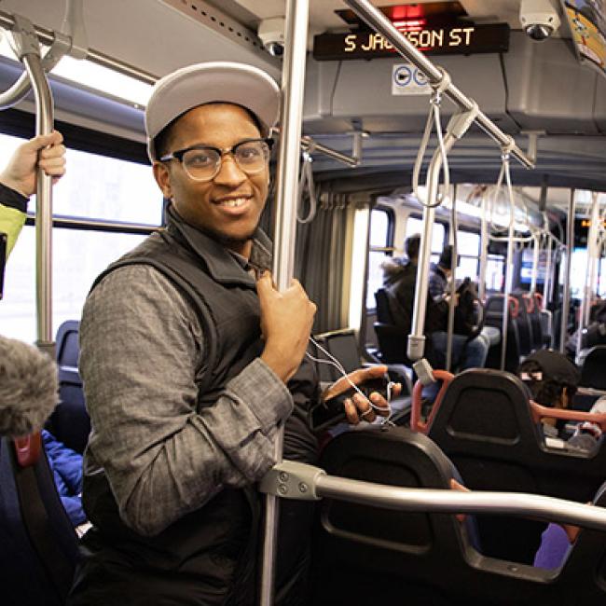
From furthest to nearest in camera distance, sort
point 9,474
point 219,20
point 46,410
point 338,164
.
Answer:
point 338,164
point 219,20
point 9,474
point 46,410

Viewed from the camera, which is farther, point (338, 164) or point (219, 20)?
point (338, 164)

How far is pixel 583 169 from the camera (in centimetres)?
411

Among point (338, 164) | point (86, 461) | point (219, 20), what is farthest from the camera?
point (338, 164)

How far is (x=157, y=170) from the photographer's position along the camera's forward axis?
4.09ft

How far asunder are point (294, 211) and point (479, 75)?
8.15 ft

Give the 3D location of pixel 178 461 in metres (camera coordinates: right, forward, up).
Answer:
(-0.17, 0.95, -0.22)

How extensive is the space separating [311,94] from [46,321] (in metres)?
2.46

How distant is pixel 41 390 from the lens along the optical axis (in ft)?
2.94

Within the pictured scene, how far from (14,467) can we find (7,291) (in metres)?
2.24

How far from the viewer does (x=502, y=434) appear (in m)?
2.51

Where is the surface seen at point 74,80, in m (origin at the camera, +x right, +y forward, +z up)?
(-0.76, 2.26, 0.74)

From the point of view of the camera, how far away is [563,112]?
322 centimetres

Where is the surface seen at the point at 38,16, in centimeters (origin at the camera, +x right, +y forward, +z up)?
(-89, 228, 96)

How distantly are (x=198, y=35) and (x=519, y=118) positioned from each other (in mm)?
1591

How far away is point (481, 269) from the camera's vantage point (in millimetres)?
5957

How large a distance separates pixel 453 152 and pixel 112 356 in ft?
11.5

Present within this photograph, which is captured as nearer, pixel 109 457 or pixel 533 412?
pixel 109 457

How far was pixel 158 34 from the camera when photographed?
281 centimetres

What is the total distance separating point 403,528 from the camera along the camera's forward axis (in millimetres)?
1310

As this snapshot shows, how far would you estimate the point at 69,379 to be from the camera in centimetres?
371

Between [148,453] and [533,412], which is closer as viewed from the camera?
[148,453]

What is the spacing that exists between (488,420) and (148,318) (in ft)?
5.92
